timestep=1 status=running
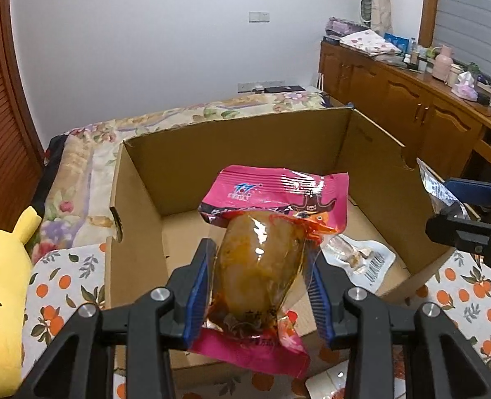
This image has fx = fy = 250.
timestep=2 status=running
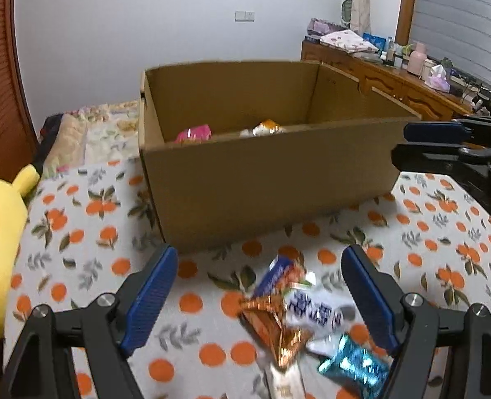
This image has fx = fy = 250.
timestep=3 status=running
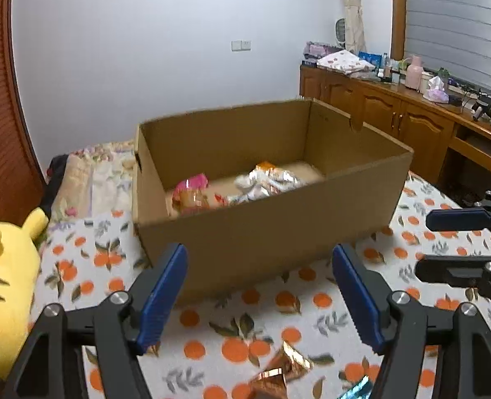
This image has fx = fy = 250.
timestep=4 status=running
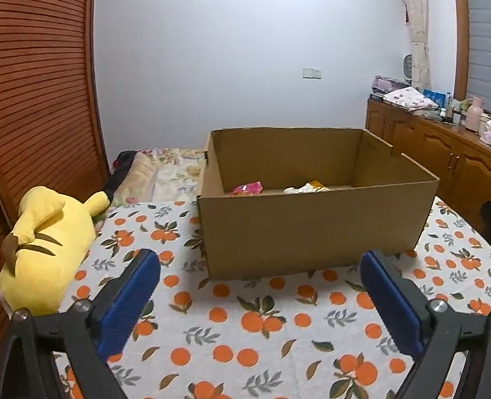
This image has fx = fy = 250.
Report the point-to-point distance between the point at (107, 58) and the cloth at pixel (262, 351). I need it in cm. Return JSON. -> {"answer_cm": 230.9}
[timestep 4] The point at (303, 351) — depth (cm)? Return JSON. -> {"answer_cm": 21.7}
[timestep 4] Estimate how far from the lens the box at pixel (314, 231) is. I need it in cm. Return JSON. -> {"answer_cm": 27.4}
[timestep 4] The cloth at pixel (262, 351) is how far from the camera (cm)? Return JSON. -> {"answer_cm": 22.0}
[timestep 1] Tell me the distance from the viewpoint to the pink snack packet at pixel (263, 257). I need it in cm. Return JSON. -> {"answer_cm": 9.7}
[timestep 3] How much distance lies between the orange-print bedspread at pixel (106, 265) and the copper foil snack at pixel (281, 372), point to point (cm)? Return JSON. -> {"answer_cm": 24.1}
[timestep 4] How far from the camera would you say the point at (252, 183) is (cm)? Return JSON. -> {"answer_cm": 45.2}
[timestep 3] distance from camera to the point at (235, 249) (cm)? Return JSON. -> {"answer_cm": 21.7}
